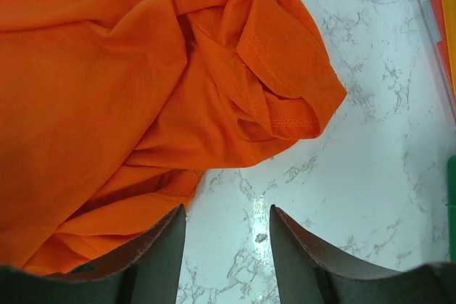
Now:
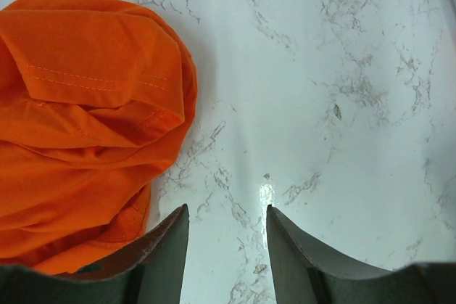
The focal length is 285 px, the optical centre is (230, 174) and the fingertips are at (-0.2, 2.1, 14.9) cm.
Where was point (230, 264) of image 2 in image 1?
[236, 232]
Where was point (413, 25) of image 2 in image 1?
[396, 42]
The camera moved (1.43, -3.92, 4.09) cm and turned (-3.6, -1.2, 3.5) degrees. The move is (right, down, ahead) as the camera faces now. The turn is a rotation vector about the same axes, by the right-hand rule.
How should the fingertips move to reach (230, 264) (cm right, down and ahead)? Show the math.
Match in image 1: (236, 232)
Lens distortion: small
With the camera's turn undone = (236, 232) rotated by (3.6, 1.2, -3.5) degrees = (245, 213)
Parallax in y = 213 - 264 = -51 px
Pixels from centre = 213 - 174 = 39 px
Depth = (focal length * move down - pixels from centre * move ahead) / parallax = (285 * (-3.92) - 39 * 4.09) / (-51) = (-1117.2 - 159.51) / (-51) = -1276.71 / (-51) = 25.0 cm
Right of the camera = (x - centre x) * depth / focal length = (230 - 230) * 25.0 / 285 = 0.0 cm
Down from the camera = (y - centre y) * depth / focal length = (264 - 174) * 25.0 / 285 = 7.9 cm
Offset = (right, down, depth) - fingertips = (0.0, 7.9, 25.0) - (-0.2, 2.1, 14.9) = (0.2, 5.8, 10.1) cm
Would the fingertips close on that exact spot? no
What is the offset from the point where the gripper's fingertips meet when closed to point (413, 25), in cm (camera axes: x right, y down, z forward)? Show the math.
Match in image 1: (396, 42)
Lens distortion: small
With the camera's turn undone = (396, 42) rotated by (3.6, 1.2, -3.5) degrees = (400, 7)
Parallax in y = 7 - 25 = -18 px
Pixels from centre = 7 - 174 = -167 px
Depth = (focal length * move down - pixels from centre * move ahead) / parallax = (285 * (-3.92) - (-167) * 4.09) / (-18) = (-1117.2 - (-683.03)) / (-18) = -434.17 / (-18) = 24.1 cm
Right of the camera: about 15.8 cm
Down from the camera: about -12.8 cm
Offset = (right, down, depth) - fingertips = (15.8, -12.8, 24.1) - (-0.2, 2.1, 14.9) = (16.0, -14.9, 9.2) cm
Would the fingertips close on that exact spot? no
